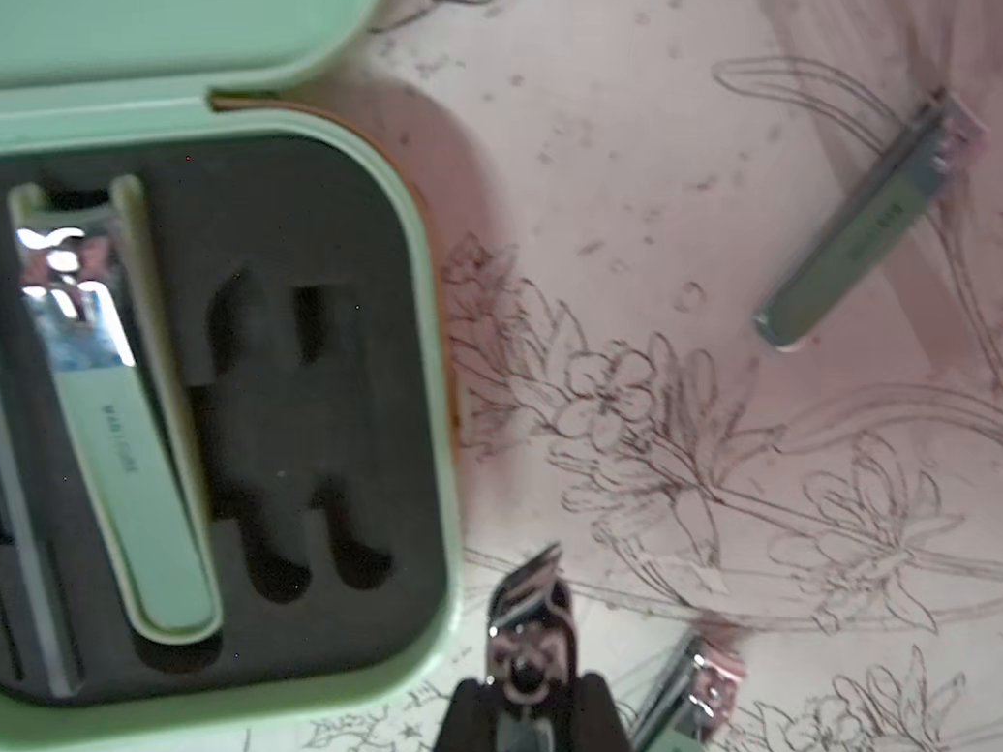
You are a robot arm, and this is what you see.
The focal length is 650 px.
How long is it, the small clipper seen at (86,259)?
Answer: 8.0 cm
